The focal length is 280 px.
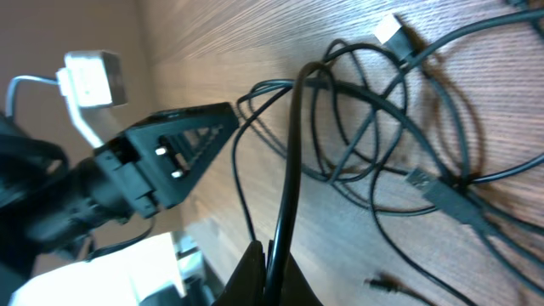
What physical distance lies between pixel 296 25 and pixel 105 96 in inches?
6.47

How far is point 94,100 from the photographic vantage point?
206mm

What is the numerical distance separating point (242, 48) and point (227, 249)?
0.412m

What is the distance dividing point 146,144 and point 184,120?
1.22 inches

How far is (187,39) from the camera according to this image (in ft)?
1.502

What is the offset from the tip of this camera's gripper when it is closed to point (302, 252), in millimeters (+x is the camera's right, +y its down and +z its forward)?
(39, 83, 231)

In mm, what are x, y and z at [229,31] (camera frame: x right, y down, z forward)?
(-49, -147, 334)

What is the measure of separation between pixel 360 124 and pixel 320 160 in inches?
2.34

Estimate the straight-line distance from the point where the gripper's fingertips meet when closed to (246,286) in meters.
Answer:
0.034

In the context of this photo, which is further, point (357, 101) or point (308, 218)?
point (308, 218)

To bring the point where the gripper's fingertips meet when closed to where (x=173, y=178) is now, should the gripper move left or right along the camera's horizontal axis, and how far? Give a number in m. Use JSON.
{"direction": "left", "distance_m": 0.070}

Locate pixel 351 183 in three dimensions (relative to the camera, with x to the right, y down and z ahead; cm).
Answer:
(6.9, 2.6, 23.1)

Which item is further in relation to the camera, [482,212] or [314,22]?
[314,22]

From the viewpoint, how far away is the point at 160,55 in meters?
0.624

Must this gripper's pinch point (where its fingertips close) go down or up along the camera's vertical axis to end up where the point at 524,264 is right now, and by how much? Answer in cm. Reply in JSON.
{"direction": "down", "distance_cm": 2.4}

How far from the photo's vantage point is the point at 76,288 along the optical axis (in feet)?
7.143

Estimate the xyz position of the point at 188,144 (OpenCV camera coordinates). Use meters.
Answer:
(-0.060, -0.005, 0.205)

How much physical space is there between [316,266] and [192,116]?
0.216 m

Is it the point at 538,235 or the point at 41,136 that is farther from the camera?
the point at 41,136

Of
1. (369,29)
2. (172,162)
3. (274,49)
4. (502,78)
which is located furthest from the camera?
(274,49)

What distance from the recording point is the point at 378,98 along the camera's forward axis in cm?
18.3

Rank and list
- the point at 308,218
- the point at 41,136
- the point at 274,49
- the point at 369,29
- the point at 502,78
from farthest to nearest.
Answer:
the point at 41,136
the point at 308,218
the point at 274,49
the point at 369,29
the point at 502,78

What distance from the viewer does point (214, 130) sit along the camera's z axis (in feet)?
0.689

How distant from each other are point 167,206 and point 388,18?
197mm

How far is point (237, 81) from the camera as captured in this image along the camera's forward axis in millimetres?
351

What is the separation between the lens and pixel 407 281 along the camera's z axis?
208mm

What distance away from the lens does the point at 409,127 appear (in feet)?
0.562
